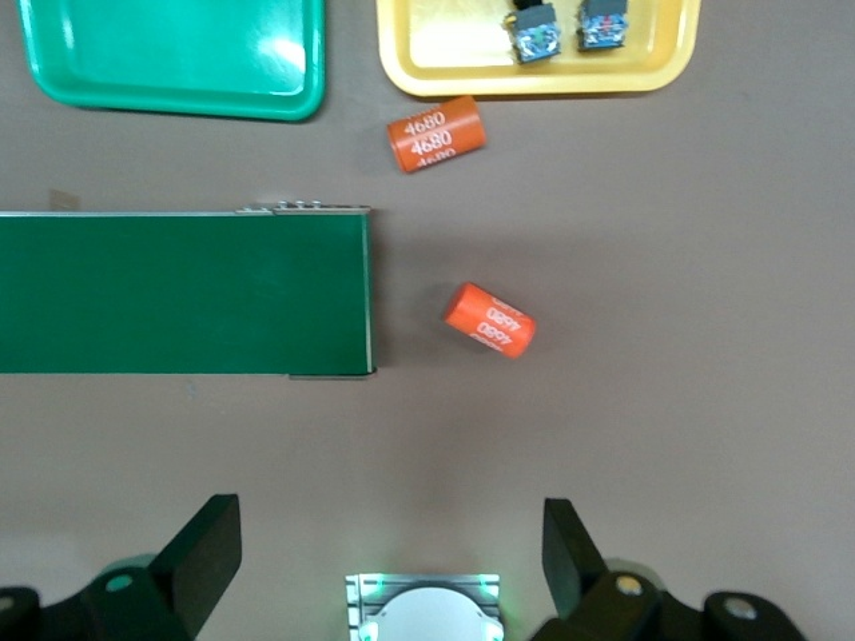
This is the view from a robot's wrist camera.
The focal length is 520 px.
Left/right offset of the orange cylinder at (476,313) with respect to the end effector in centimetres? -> 5.7 cm to the right or so.
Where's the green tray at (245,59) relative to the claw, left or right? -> It's left for the green tray at (245,59).
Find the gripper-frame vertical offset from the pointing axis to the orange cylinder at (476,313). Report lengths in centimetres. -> Estimate: 3.0 cm up.
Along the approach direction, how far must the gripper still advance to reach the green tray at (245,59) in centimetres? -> 33.0 cm or so.
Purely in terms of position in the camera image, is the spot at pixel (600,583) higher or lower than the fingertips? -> The spot at pixel (600,583) is lower in the camera image.
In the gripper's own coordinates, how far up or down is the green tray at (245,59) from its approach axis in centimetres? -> Looks like 26.0 cm up.
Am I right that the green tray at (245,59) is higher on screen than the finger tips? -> Yes.
